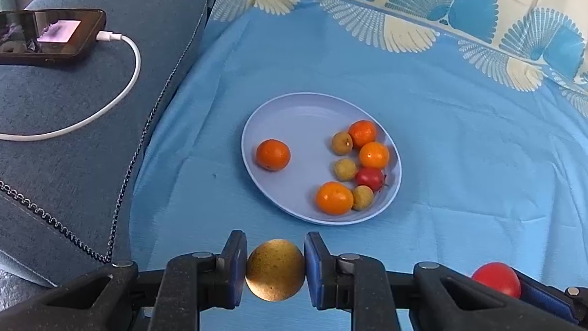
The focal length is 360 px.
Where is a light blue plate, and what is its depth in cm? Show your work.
Pixel: (288, 119)
Edge pixels: (243, 130), (400, 188)
Size in the image = √((400 - 243)² + (188 - 130)²) = 167 px
Actual size ≈ 19.4 cm
Distance = focal length · actual size / size in the image = 360 · 19.4 / 167 = 41.8 cm
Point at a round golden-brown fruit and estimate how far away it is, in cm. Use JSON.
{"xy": [275, 270], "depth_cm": 12.0}
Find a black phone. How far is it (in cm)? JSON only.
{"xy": [30, 37], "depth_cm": 25.7}
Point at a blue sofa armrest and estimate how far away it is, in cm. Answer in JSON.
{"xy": [58, 99], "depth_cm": 24.9}
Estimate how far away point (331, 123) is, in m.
0.467
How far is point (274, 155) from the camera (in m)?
0.395
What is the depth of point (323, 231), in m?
0.374
